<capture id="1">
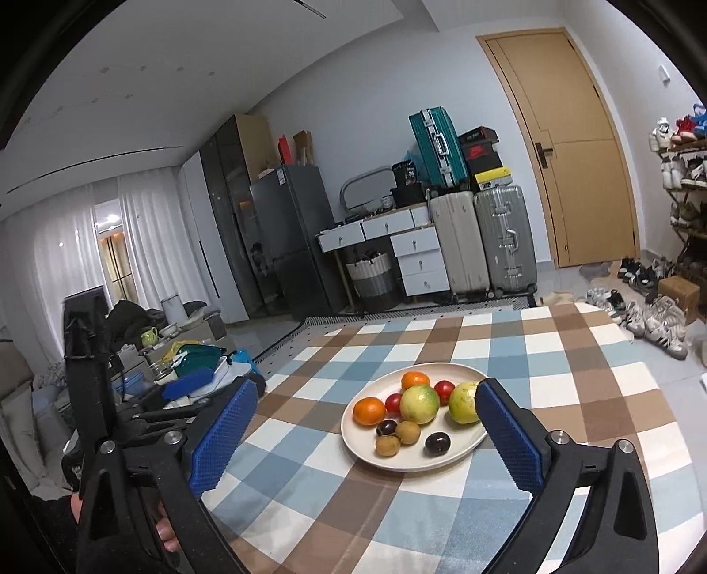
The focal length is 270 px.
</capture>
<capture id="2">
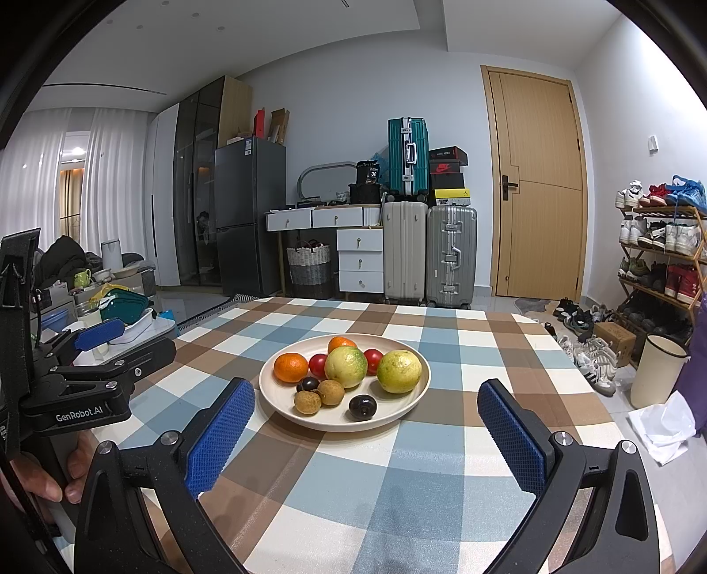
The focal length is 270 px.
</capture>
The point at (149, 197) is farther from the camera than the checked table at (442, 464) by 2.2 m.
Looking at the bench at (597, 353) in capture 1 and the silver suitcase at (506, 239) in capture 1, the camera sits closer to the bench.
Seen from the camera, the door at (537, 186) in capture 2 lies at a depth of 1.8 m.
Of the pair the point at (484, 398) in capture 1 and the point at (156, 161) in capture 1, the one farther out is the point at (156, 161) in capture 1.
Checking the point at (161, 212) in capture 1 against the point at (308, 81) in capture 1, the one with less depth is the point at (308, 81) in capture 1.
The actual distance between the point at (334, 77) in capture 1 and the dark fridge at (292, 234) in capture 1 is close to 1.7 m.
